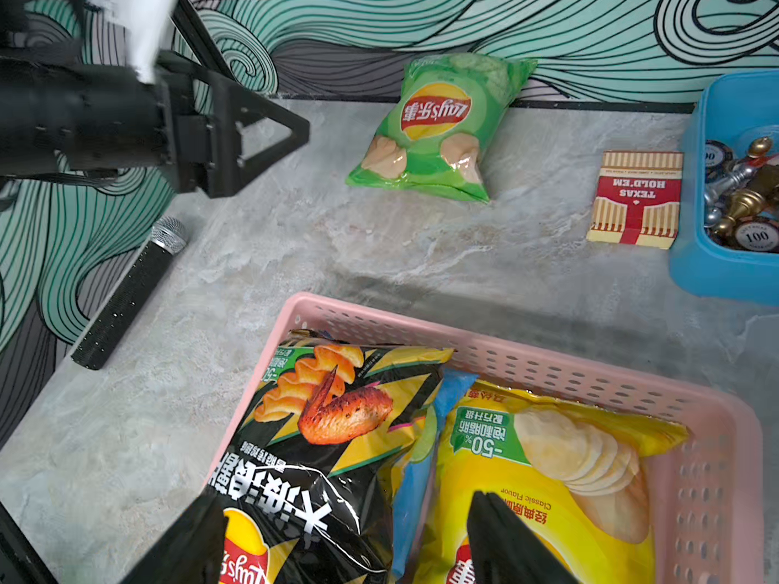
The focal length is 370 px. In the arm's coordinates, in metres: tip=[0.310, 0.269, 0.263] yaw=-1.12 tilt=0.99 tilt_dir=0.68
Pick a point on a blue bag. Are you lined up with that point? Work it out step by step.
Blue bag: pixel (411, 492)
Where the gripper would land if lowered straight down: (439, 516)
Offset right in the image ≈ -0.017 m
Offset up in the image ≈ 0.014 m
Image right, in the arm's axes = (cos(yaw), sin(yaw)) = (cos(-1.12), sin(-1.12)) = (0.436, -0.900)
Image up, in the arm's axes = (-sin(yaw), cos(yaw)) = (0.900, 0.436)
Move = offset right · image right + offset up · image up = -0.017 · (0.436, -0.900) + 0.014 · (0.900, 0.436) = (0.005, 0.021) m
New position = tip + move = (0.310, 0.269) + (0.005, 0.021) = (0.315, 0.290) m
Distance to move = √(0.005² + 0.021²) = 0.022 m
Lined up (within 0.02 m)? 0.022 ≥ 0.02, so no
